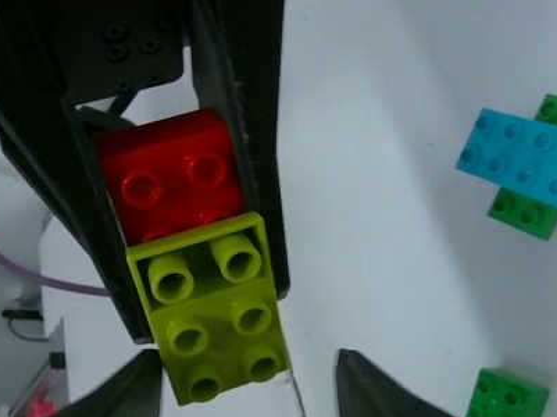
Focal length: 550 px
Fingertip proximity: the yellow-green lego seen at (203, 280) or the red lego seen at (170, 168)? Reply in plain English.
My pick is the yellow-green lego.
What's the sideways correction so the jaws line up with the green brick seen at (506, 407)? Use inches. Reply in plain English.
5 inches to the right, more or less.
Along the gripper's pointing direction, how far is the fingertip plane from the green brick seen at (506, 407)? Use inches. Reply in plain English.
Looks like 2 inches.
